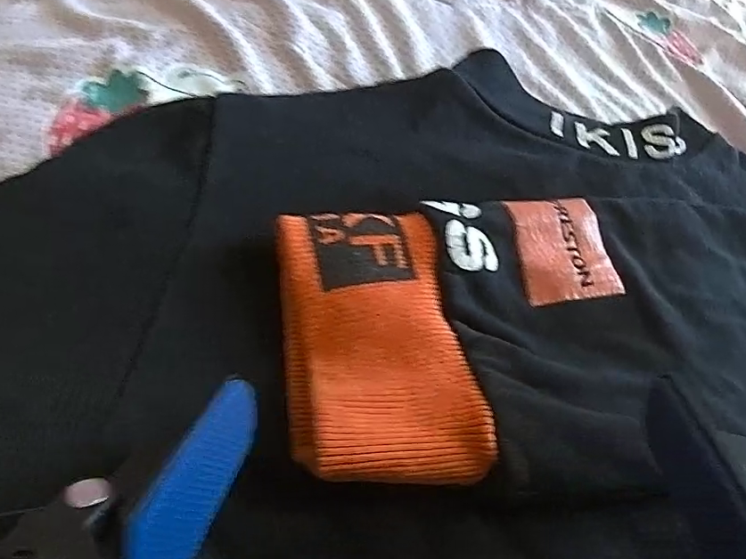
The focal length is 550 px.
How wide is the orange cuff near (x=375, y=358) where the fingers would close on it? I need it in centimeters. Roughly 5.1 cm.
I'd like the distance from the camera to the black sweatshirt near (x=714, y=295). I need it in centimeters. Roughly 21.5 cm.
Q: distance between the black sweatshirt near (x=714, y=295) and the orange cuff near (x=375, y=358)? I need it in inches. Roughly 5.9 in.
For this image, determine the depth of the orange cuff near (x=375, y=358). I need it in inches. Roughly 5.9 in.
